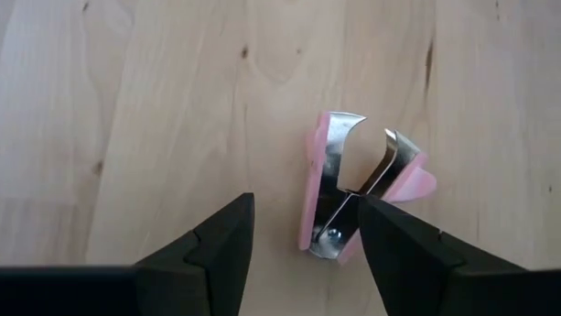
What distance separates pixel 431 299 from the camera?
0.210ft

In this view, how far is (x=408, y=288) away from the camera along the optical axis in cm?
7.3

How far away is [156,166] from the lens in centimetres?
11.8

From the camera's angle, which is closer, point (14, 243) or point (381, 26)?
point (14, 243)

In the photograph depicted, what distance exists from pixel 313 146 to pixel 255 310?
0.224 ft

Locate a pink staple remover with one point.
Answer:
[356, 189]

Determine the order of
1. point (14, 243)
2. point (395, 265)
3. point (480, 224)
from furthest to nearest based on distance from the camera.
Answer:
point (480, 224)
point (14, 243)
point (395, 265)

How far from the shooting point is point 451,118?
136 mm

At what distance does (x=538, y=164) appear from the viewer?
0.137 m

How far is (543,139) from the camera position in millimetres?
140

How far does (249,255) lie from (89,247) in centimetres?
6.3

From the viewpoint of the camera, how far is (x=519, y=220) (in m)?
0.132

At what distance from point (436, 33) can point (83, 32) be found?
15.9 cm

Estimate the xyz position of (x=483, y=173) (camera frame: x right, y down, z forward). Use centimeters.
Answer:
(9.3, 0.7, 13.4)

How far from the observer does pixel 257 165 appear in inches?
4.85

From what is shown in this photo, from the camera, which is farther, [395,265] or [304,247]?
[304,247]

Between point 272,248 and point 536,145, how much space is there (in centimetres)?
13.4

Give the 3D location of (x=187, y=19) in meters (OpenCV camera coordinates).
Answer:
(-0.041, -0.060, 0.129)
